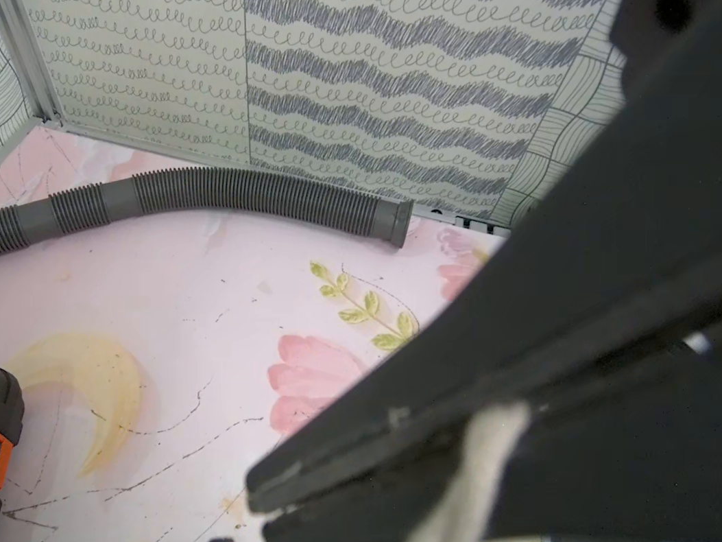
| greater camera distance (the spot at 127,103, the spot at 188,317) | The spot at 127,103 |
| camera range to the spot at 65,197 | 483 mm |
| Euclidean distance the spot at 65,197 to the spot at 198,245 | 162 mm |
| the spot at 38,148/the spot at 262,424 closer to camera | The spot at 262,424 |
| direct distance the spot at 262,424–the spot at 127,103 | 511 mm |
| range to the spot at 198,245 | 533 mm |
